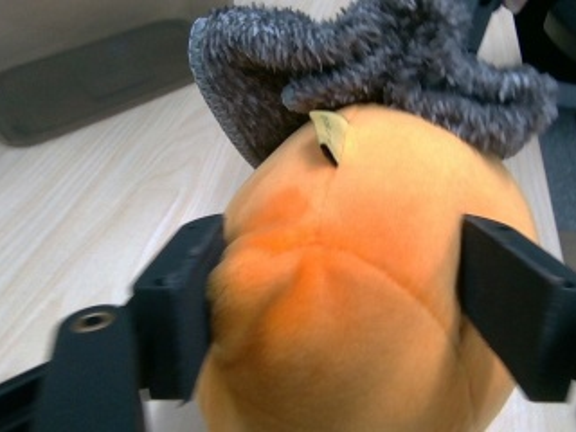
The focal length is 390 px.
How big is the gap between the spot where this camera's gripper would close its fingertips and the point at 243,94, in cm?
6.0

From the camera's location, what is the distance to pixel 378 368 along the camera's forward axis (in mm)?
76

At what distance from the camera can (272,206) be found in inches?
3.49

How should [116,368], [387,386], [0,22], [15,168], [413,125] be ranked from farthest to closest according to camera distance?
[15,168] > [0,22] > [413,125] > [387,386] > [116,368]

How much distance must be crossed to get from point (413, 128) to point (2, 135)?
0.289 m

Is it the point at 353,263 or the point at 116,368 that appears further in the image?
the point at 353,263

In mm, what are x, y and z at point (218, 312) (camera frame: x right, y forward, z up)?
(-14, 81, -20)

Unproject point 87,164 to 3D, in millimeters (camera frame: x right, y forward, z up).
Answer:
(-136, 270, 35)

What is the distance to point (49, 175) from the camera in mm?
265

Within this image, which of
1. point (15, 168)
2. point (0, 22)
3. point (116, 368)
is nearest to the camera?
point (116, 368)

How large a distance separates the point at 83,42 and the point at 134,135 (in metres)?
0.066

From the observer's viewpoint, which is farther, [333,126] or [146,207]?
[146,207]

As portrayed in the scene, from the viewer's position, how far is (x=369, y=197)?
0.276ft

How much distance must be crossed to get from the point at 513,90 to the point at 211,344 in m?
0.109

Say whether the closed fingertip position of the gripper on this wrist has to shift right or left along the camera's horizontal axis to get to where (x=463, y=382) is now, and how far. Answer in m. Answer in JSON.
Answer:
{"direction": "right", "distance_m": 0.023}

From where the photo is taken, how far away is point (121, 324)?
62 mm

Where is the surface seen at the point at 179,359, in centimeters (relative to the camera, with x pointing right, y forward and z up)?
(-1.9, 6.9, -2.5)

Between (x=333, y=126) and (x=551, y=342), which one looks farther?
(x=333, y=126)

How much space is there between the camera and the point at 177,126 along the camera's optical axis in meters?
0.292

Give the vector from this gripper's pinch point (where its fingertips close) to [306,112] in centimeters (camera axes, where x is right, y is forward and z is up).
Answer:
(-1.0, 1.6, 4.1)

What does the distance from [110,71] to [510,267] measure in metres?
0.289

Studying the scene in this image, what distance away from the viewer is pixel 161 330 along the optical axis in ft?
0.222

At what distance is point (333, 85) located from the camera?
0.385 feet

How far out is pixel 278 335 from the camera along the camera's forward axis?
0.077m

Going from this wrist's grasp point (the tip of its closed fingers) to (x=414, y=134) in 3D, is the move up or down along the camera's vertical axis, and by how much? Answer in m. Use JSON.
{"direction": "up", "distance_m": 0.027}

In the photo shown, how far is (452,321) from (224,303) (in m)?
0.049

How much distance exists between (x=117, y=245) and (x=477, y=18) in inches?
8.14
